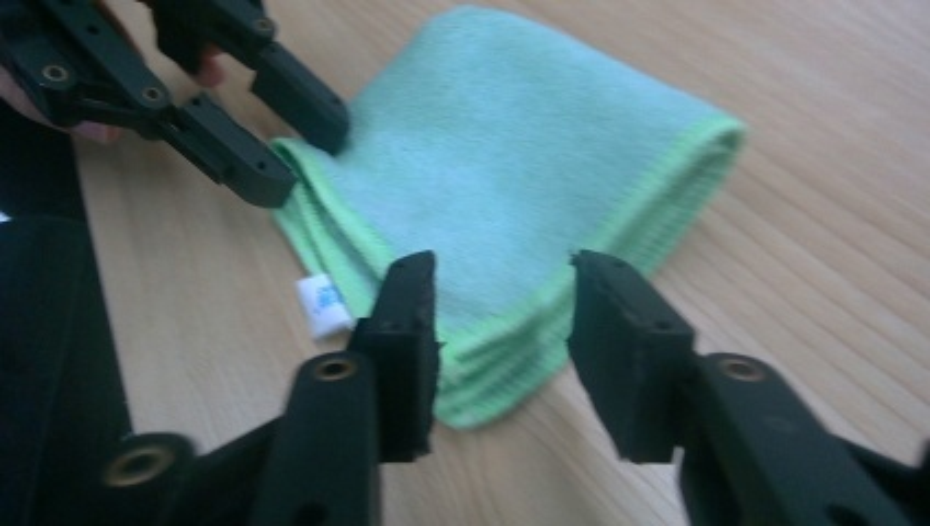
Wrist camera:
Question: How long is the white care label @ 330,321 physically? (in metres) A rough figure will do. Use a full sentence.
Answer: The true length of the white care label @ 330,321, not its pixel size, is 0.02 metres.

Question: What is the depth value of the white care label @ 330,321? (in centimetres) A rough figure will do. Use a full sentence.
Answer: The distance from the camera to the white care label @ 330,321 is 16 centimetres.

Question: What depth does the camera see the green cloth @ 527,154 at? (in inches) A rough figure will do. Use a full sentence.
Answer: From the viewpoint of this photo, the green cloth @ 527,154 is 6 inches away.

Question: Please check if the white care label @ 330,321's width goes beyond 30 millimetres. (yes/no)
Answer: no

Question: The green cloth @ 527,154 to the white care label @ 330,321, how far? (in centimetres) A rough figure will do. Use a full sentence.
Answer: The direct distance between the green cloth @ 527,154 and the white care label @ 330,321 works out to 8 centimetres.

